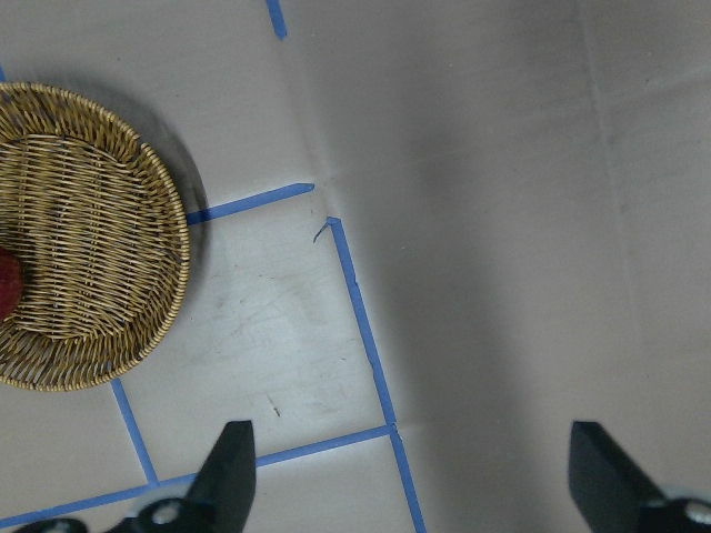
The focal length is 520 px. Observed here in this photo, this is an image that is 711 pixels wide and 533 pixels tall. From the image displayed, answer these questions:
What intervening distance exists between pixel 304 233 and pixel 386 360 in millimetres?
134

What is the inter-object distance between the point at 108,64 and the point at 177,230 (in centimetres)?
14.1

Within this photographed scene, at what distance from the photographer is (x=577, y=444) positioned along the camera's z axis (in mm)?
133

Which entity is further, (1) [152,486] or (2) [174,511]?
(1) [152,486]

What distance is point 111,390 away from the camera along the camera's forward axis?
0.47 meters

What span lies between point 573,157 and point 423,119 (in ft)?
0.43

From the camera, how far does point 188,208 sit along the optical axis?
437mm

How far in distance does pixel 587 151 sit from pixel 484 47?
0.12 metres

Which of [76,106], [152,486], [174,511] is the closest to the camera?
[174,511]

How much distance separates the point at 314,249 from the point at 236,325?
0.324 ft

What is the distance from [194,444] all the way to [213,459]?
0.40 m

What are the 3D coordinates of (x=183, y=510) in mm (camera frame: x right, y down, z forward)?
(-35, 47, 100)

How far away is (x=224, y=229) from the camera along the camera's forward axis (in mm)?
441

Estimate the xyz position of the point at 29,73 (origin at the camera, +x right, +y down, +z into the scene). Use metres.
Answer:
(-0.267, -0.153, 0.410)

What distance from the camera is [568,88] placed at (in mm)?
419

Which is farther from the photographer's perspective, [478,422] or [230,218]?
[478,422]

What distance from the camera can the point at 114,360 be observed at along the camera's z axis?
43.5cm

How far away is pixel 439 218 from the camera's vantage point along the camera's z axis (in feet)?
1.44

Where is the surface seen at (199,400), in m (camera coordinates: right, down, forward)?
(-0.151, 0.122, 0.472)

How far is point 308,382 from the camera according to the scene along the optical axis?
18.41 inches

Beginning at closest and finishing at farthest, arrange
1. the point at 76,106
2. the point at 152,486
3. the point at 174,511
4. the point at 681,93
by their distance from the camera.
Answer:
1. the point at 174,511
2. the point at 76,106
3. the point at 681,93
4. the point at 152,486

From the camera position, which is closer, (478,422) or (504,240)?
(504,240)

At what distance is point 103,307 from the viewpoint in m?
0.45
